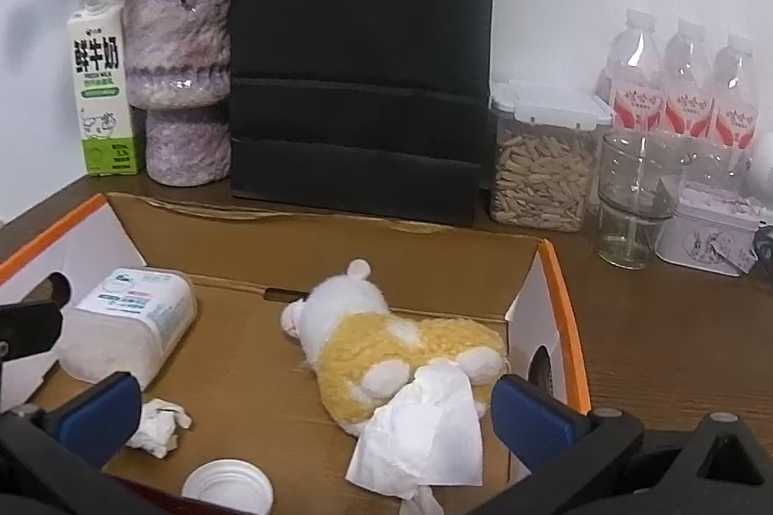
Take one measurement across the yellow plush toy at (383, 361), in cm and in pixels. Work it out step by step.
Physical size: about 6.5 cm
Edge pixels: (346, 431), (407, 319)
Size in pixels = sqrt((407 - 346)^2 + (431 - 319)^2) = 128 px
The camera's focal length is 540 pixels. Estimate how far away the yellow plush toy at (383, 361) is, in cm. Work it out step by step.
Distance from the camera = focal length * physical size / size in pixels = 540 * 6.5 / 128 = 27.4 cm
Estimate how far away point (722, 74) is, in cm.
42.9
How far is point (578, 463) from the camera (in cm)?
7.0
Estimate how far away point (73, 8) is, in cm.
65.5
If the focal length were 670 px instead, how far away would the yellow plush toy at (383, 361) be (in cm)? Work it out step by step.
Distance from the camera = focal length * physical size / size in pixels = 670 * 6.5 / 128 = 34.0 cm
